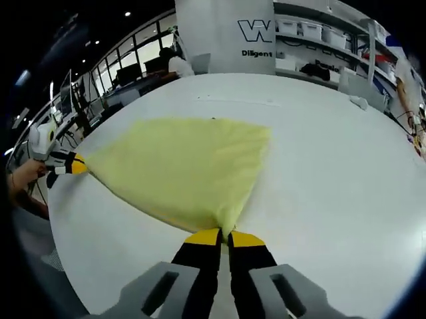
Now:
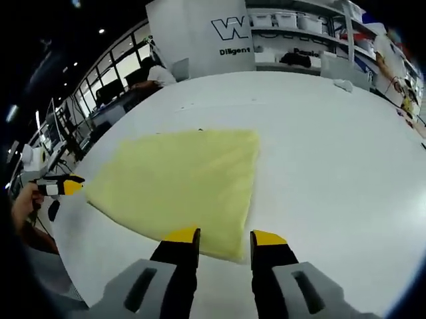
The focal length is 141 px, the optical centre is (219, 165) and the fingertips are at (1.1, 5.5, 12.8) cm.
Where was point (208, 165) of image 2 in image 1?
[216, 152]
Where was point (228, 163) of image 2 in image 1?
[236, 153]
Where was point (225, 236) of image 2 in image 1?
[220, 220]
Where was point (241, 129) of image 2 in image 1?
[254, 125]
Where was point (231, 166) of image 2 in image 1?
[238, 156]
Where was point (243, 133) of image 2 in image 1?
[255, 128]
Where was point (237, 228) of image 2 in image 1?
[234, 214]
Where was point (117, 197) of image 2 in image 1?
[120, 171]
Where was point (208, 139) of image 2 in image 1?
[220, 128]
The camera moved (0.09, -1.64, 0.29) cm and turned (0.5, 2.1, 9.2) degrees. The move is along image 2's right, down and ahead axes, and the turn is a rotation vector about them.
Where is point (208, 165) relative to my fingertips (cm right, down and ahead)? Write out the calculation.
Same point in image 1: (216, 152)
Lens distortion: small
Corrected for the turn = (216, 152) rotated by (-0.5, -2.1, -9.2) degrees = (209, 154)
Shift in y = 154 - 165 = -11 px
Pixels from centre = 154 - 165 = -11 px
Depth = (focal length * move down - pixels from centre * move ahead) / shift = (141 * (-1.64) - (-11) * 0.29) / (-11) = (-231.24 - (-3.19)) / (-11) = -228.05 / (-11) = 20.7 cm
Right of the camera = (x - centre x) * depth / focal length = (208 - 219) * 20.7 / 141 = -1.6 cm
Down from the camera = (y - centre y) * depth / focal length = (165 - 165) * 20.7 / 141 = 0.0 cm
Offset = (right, down, depth) - fingertips = (-1.6, 0.0, 20.7) - (1.1, 5.5, 12.8) = (-2.7, -5.5, 7.9) cm
Would closing now pinch that exact spot? no
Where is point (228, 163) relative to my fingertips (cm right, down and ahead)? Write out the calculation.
Same point in image 1: (236, 153)
Lens distortion: small
Corrected for the turn = (236, 153) rotated by (-0.5, -2.1, -9.2) degrees = (229, 152)
Shift in y = 152 - 163 = -11 px
Pixels from centre = 152 - 165 = -13 px
Depth = (focal length * move down - pixels from centre * move ahead) / shift = (141 * (-1.64) - (-13) * 0.29) / (-11) = (-231.24 - (-3.77)) / (-11) = -227.47 / (-11) = 20.7 cm
Right of the camera = (x - centre x) * depth / focal length = (228 - 219) * 20.7 / 141 = 1.3 cm
Down from the camera = (y - centre y) * depth / focal length = (163 - 165) * 20.7 / 141 = -0.3 cm
Offset = (right, down, depth) - fingertips = (1.3, -0.3, 20.7) - (1.1, 5.5, 12.8) = (0.2, -5.8, 7.9) cm
Would closing now pinch that exact spot? no
